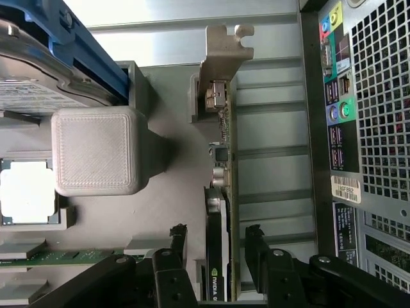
* **depth reading for the black cooler shroud near (215, 237) (centimetres):** 14.5
* **depth reading for point (115, 275) (centimetres):** 8.9
* **depth reading for the gpu near (221, 192) (centimetres):** 15.2
* **depth reading for point (297, 283) (centimetres):** 8.1
* **depth reading for point (285, 86) (centimetres):** 22.6
* **depth reading for point (310, 196) (centimetres):** 22.7
* **camera depth of point (38, 51) (centimetres):** 9.0
* **point (365, 44) or point (165, 170) farther away:** point (165, 170)
